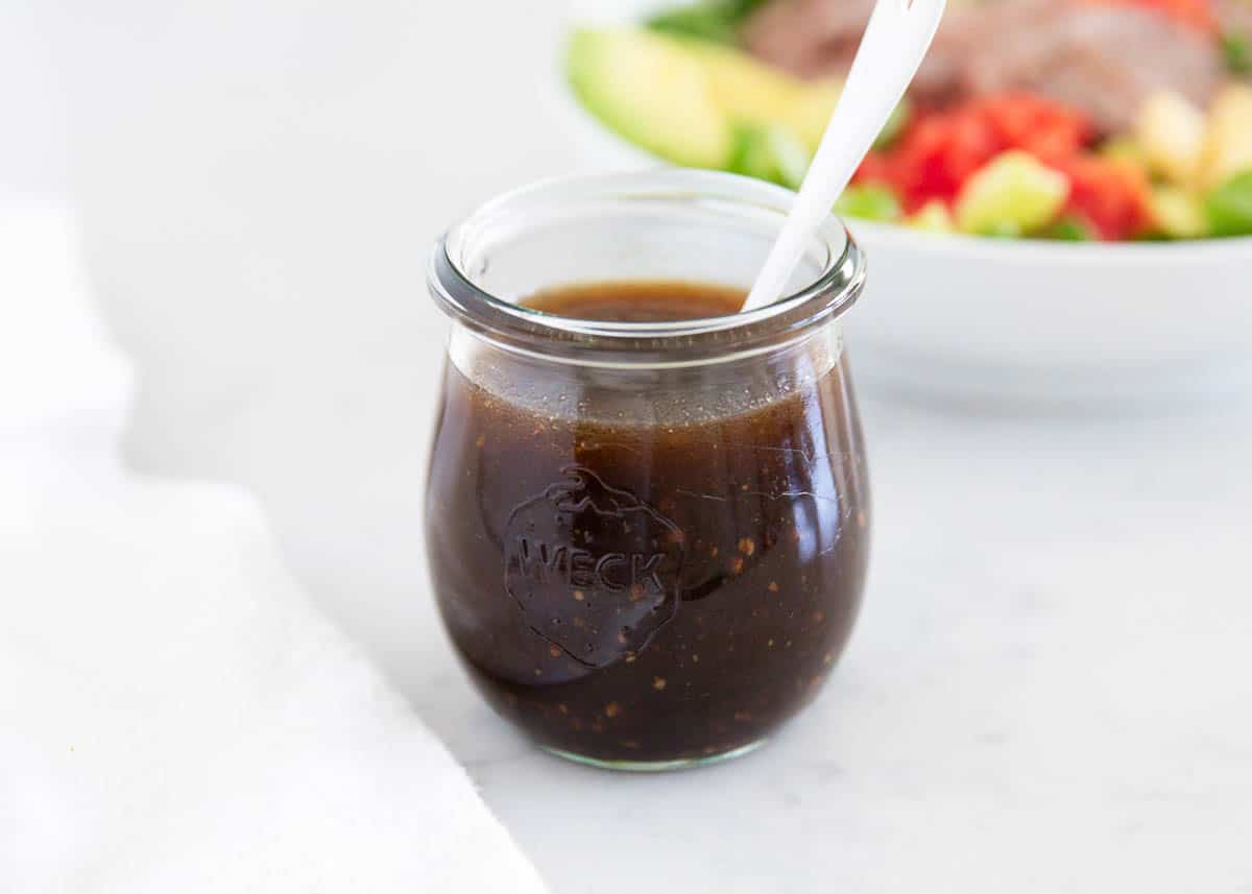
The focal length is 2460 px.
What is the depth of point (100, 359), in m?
0.497
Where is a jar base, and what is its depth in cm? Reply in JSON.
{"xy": [655, 764], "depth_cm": 40.0}
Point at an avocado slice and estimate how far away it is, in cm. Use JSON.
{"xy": [691, 95], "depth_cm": 61.3}
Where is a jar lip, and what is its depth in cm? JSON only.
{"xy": [650, 333], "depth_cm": 36.2}
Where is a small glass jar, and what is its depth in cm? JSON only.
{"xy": [646, 470], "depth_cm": 37.1}
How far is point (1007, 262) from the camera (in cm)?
47.9
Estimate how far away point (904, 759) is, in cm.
41.0
